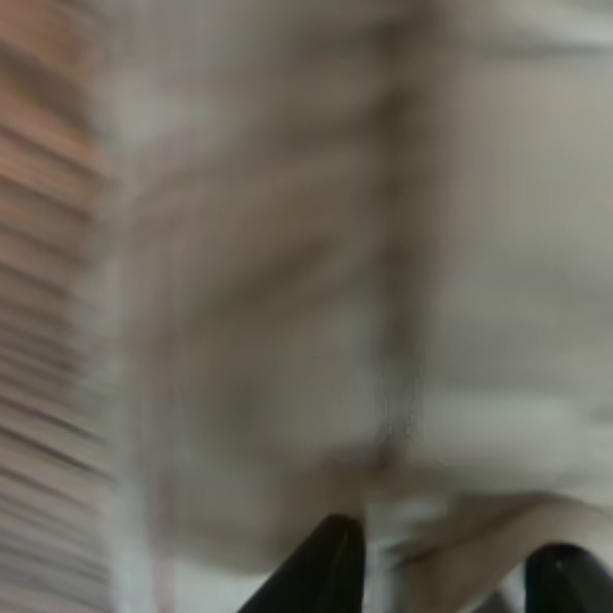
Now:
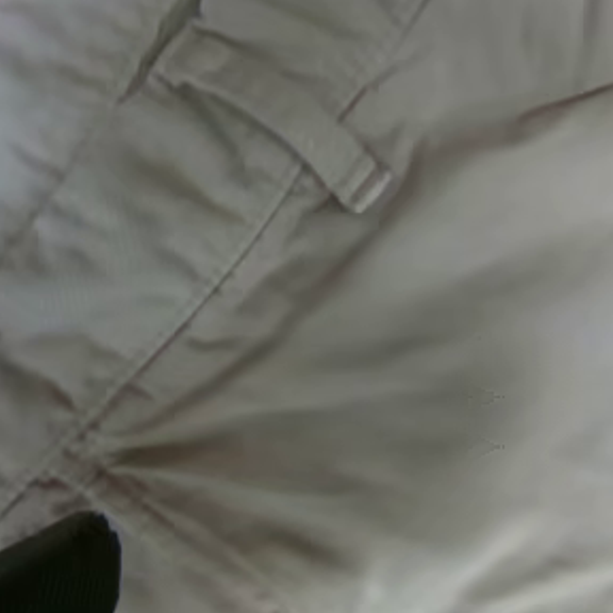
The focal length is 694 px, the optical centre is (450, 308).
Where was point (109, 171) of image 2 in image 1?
out of view
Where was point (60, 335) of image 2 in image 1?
out of view
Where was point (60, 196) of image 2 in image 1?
out of view
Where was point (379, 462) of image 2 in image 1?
out of view
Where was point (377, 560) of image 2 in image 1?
out of view
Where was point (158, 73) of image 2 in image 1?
out of view
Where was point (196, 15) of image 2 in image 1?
out of view
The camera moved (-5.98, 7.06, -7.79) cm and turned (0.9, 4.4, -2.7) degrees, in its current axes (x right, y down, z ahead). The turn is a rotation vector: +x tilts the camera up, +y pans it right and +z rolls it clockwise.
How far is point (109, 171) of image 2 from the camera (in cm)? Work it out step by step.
Same point in image 1: out of view, so can't triangulate
Estimated depth ≈ 16.3 cm
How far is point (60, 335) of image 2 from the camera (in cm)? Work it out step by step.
Same point in image 1: out of view, so can't triangulate
Estimated depth ≈ 17.1 cm
